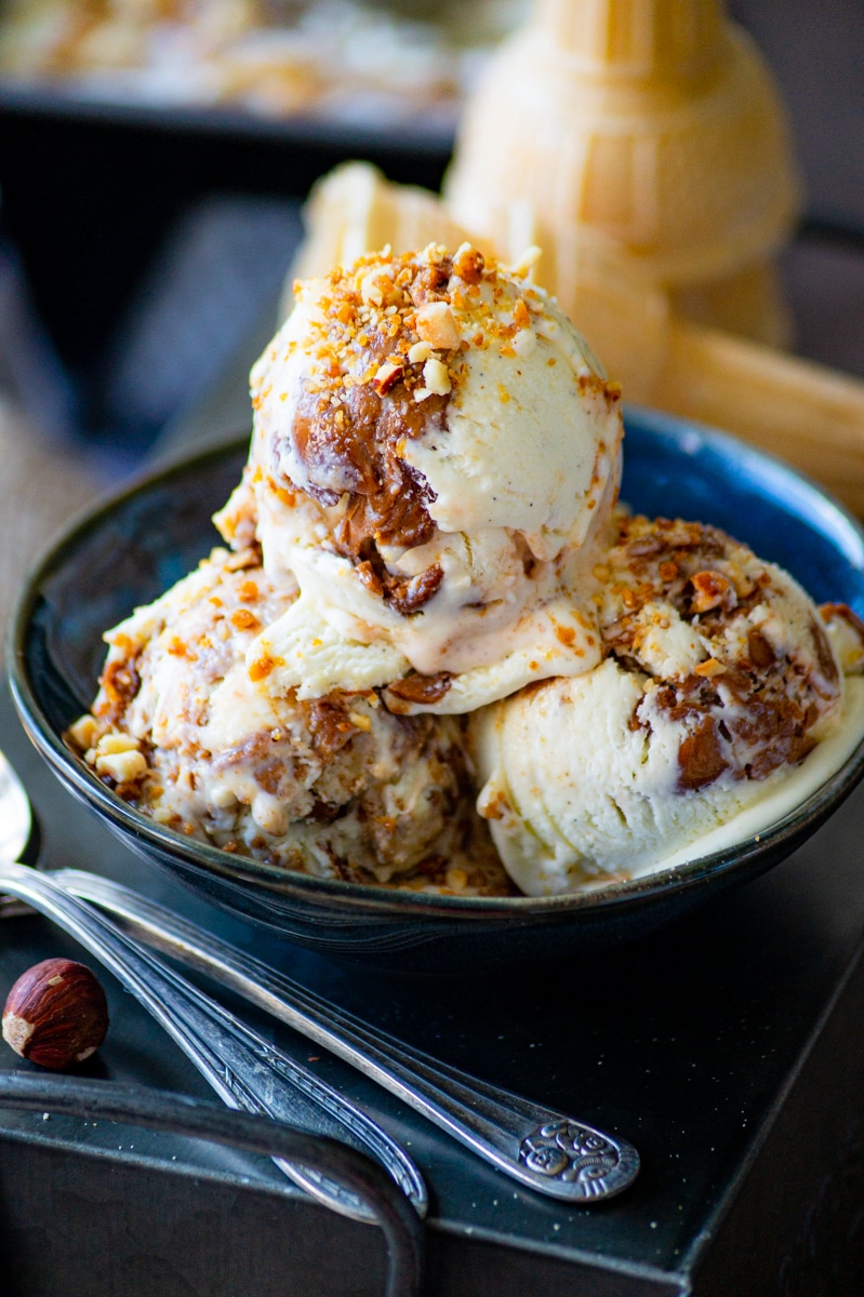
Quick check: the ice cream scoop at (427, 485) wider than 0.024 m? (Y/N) Y
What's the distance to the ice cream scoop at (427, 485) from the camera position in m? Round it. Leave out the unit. 0.31
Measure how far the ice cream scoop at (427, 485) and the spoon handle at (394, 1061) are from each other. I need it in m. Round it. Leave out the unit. 0.09
